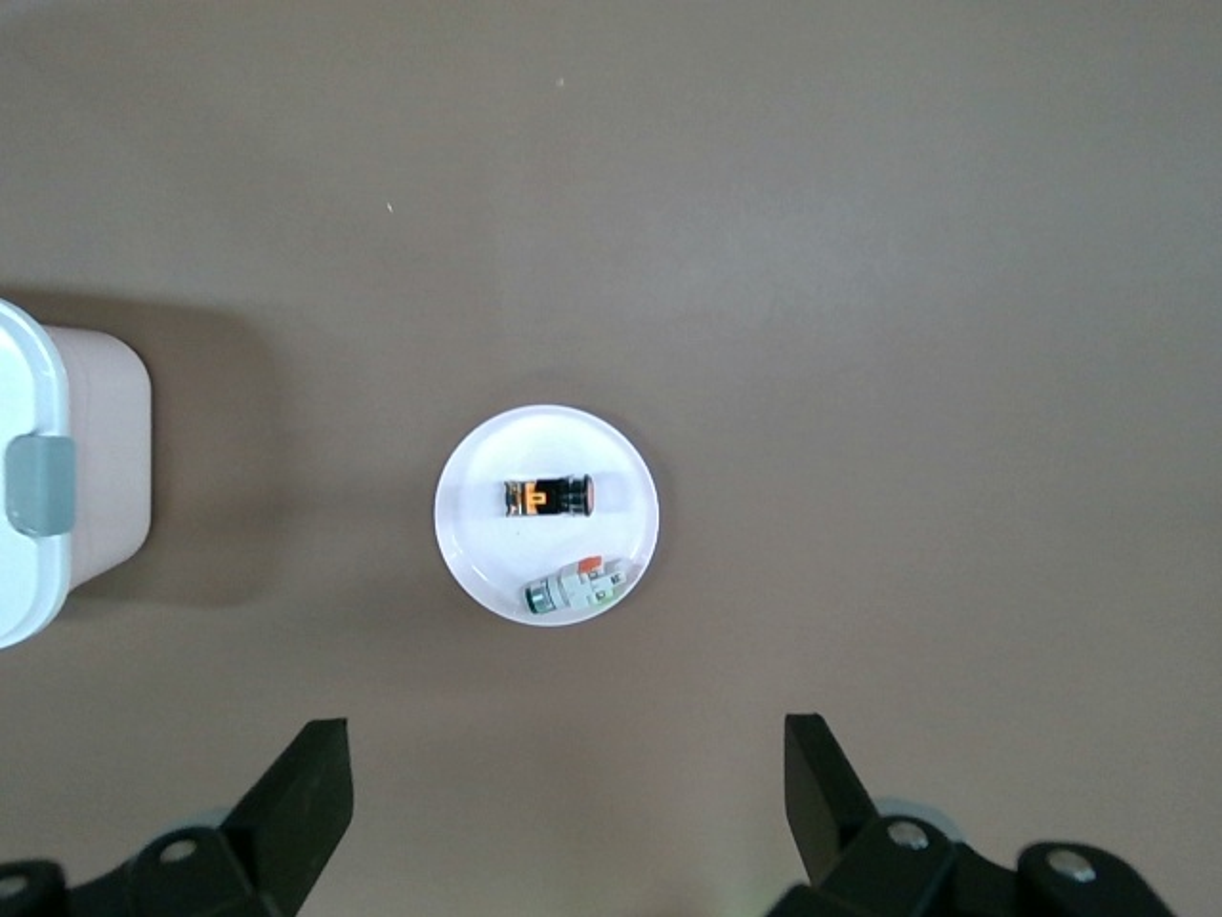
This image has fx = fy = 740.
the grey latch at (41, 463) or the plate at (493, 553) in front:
The grey latch
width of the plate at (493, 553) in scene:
0.183 m
